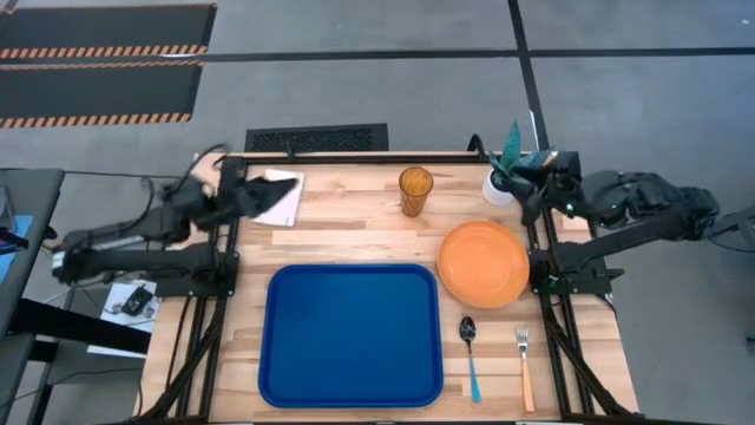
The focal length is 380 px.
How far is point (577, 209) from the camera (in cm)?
65.8
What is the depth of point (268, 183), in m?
0.778
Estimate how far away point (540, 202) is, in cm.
65.5
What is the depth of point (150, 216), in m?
0.719
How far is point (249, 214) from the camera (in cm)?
66.0
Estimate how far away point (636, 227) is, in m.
0.824
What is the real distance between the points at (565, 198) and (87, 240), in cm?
88.4
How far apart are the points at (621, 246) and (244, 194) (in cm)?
80.2
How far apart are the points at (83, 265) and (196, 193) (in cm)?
31.4
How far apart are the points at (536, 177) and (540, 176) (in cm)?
1.0
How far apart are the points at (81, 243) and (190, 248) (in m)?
0.221
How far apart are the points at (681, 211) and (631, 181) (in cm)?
20.2
